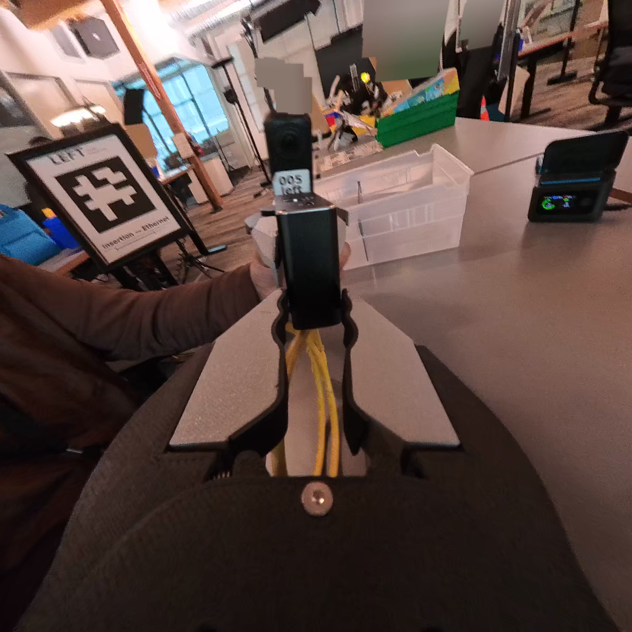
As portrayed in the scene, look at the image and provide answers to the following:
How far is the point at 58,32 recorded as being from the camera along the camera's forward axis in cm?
380.3

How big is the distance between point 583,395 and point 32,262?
86.27 inches

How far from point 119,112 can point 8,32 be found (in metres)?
1.336

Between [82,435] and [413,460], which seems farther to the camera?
[82,435]

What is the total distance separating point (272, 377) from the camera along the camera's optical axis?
8.1cm

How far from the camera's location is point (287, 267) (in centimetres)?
12.8

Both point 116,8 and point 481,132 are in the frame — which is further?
point 116,8

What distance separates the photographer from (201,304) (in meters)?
0.387

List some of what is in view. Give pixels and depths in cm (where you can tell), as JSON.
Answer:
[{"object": "lit screen", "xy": [557, 203], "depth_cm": 35.0}, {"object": "cords", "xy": [321, 393]}, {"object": "clear plastic bin", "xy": [403, 205]}, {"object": "switch", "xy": [309, 266], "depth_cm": 12.8}, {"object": "grey table", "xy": [513, 325], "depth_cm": 26.2}]

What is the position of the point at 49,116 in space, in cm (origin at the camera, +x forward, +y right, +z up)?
(358.8, -360.6, 270.6)

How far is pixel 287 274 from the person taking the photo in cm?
13.0

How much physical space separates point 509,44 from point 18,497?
204.7 centimetres

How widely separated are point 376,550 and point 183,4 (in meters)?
6.634

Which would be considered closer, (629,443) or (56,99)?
(629,443)

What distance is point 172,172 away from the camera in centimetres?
256.2

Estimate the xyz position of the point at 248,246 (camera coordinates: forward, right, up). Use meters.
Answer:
(2.964, -0.760, 0.775)

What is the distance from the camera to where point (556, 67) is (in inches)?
174.52

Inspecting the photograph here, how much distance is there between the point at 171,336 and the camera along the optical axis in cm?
41.2
